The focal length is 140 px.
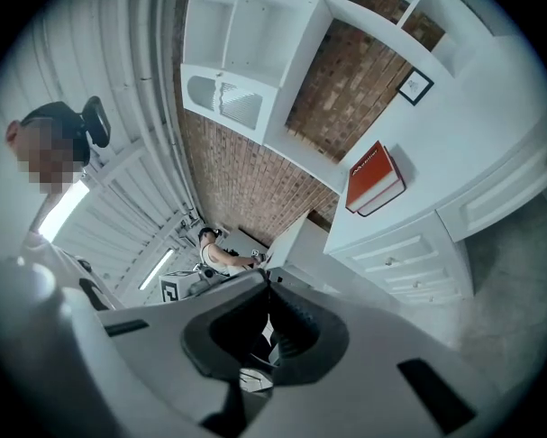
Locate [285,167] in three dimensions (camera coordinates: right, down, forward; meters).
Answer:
(0.100, -0.441, 1.117)

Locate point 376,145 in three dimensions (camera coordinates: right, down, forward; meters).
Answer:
(0.361, -0.257, 0.380)

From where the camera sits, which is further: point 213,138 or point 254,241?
point 254,241

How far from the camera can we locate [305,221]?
1271 mm

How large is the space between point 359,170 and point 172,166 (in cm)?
209.2

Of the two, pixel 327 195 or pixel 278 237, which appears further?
pixel 278 237

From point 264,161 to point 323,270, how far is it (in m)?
1.090

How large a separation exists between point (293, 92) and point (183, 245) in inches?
182.48

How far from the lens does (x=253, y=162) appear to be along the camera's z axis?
4.086 ft

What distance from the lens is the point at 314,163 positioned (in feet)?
2.393

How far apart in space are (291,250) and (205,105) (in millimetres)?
1180

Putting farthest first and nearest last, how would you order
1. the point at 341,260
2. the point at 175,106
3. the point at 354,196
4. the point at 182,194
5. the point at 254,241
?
the point at 254,241 > the point at 182,194 > the point at 175,106 > the point at 341,260 > the point at 354,196

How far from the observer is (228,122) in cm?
64.7

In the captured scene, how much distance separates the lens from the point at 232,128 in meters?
0.667

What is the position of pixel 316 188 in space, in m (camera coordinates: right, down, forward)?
(0.370, -0.258, 1.125)

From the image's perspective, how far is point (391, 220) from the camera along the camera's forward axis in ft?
0.929

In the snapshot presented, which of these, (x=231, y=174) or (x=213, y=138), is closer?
(x=213, y=138)

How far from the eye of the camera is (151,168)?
159.8cm

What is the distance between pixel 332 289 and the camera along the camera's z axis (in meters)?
1.094

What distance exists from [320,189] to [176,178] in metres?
1.998

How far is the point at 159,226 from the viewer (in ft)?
8.168

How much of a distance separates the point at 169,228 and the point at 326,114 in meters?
3.354

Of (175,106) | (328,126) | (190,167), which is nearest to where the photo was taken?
(328,126)
